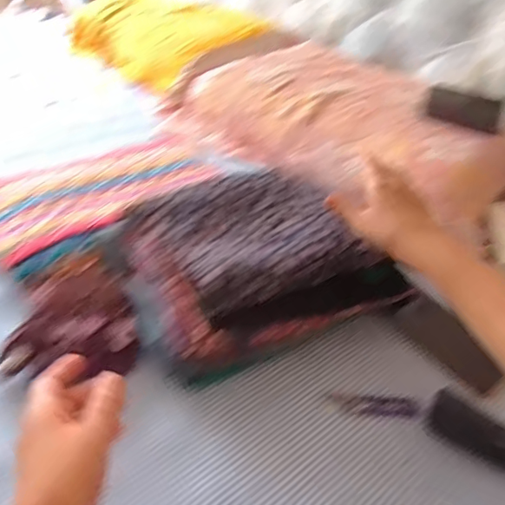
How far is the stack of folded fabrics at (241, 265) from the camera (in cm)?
57.8
